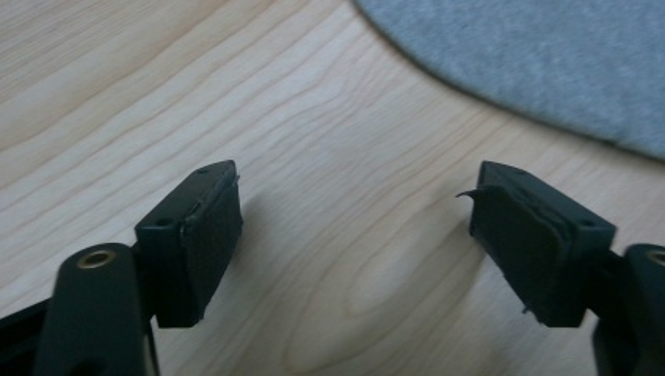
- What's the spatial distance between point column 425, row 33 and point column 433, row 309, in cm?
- 9.9 cm
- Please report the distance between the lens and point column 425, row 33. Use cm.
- 12.9 cm
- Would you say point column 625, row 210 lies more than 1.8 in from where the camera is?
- Yes
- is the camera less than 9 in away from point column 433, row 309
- Yes
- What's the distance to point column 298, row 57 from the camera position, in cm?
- 12.7 cm
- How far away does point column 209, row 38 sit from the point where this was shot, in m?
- 0.128 m
